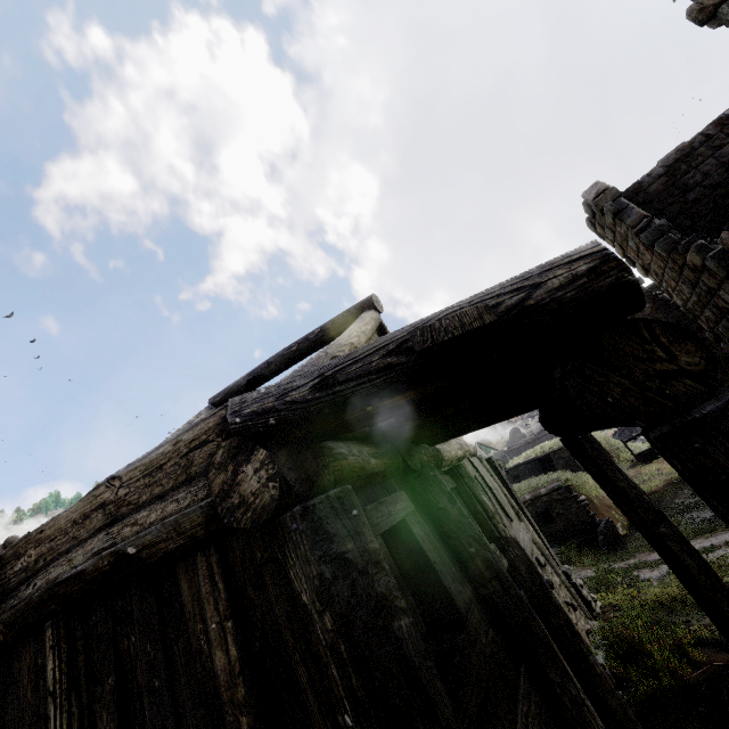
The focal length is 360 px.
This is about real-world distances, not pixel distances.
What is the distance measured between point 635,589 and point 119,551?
13214mm

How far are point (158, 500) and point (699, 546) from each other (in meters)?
15.9

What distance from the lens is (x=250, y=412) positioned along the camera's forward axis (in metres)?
2.39

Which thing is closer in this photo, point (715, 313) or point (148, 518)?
point (148, 518)

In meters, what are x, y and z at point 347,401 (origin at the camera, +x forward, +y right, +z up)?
(2.14, -0.10, -0.22)

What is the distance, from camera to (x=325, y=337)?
7867 mm

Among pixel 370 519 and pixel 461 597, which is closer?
pixel 370 519

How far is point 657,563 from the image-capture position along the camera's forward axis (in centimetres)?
1144

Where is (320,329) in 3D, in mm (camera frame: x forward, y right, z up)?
(7895, -950, 752)

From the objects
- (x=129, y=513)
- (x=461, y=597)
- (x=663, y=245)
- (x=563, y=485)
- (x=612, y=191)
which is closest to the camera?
(x=129, y=513)

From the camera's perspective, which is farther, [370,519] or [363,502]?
[363,502]

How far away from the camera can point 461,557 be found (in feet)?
12.9

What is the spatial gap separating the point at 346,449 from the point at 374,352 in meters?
1.34

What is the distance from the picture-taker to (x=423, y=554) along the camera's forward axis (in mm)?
3254

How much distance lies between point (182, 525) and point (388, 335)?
74.5 inches

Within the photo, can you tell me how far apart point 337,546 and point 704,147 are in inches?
546

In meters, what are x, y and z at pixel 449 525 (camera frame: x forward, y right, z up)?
(4.09, 0.95, -1.81)

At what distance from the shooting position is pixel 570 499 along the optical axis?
1844 centimetres

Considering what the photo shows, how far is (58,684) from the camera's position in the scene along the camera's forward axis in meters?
2.60

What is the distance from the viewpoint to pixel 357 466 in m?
3.13

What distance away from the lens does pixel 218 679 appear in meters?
2.13

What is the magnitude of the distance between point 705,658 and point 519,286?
364 inches

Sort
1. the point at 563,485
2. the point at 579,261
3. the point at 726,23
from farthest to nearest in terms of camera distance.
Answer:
the point at 563,485
the point at 726,23
the point at 579,261
